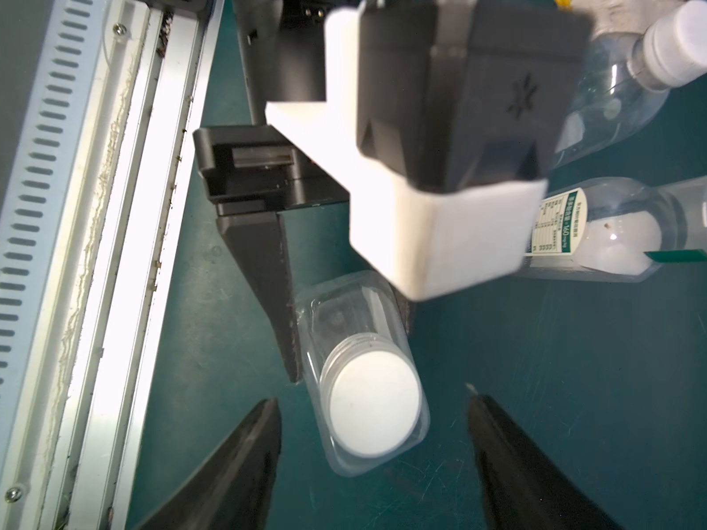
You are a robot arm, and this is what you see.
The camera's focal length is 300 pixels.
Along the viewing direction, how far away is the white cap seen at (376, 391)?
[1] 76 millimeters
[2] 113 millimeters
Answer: 2
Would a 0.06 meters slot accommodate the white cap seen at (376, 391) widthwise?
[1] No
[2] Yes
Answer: 2
